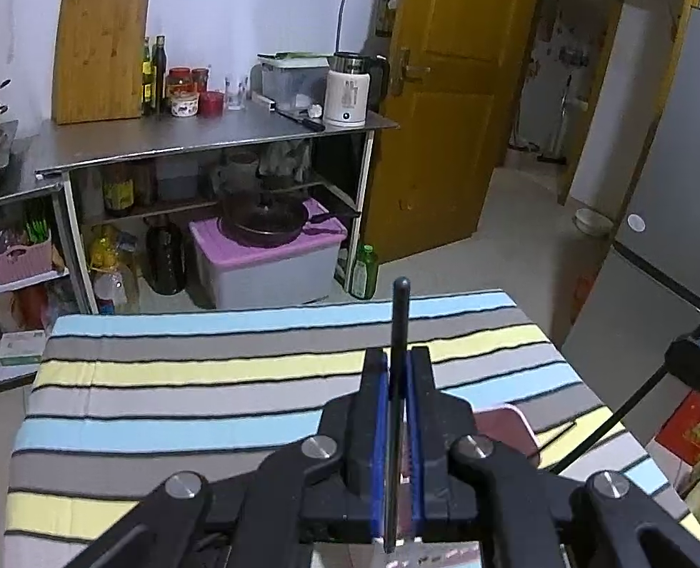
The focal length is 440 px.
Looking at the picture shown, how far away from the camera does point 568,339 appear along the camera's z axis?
1400 millimetres

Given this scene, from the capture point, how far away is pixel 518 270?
2173 mm

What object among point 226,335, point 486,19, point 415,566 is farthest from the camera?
point 486,19

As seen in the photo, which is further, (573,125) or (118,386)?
(573,125)

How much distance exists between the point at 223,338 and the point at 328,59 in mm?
1082

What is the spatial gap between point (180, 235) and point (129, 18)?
0.834 meters

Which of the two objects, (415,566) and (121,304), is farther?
(121,304)

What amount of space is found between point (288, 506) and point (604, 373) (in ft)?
4.999

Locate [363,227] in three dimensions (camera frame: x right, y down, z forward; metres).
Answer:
(0.057, -0.232, 1.823)

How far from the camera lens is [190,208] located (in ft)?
5.092

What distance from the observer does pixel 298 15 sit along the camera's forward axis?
1.475 meters

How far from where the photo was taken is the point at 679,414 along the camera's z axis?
117.6cm

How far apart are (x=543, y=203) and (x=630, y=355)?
2.039 m

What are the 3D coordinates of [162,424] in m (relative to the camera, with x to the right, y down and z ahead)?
(-0.213, 0.161, 0.448)

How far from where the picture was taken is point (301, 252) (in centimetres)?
153.3

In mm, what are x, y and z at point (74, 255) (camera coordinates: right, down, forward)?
(-785, -62, 1071)

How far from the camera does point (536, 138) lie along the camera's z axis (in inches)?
143.34

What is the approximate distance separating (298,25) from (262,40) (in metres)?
0.162

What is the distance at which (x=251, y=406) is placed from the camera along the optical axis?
0.495 m

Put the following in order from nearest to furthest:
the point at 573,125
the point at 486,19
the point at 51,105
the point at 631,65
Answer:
the point at 51,105 → the point at 486,19 → the point at 631,65 → the point at 573,125

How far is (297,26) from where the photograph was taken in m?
1.501

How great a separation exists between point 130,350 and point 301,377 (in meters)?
0.239

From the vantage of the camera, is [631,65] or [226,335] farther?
[631,65]
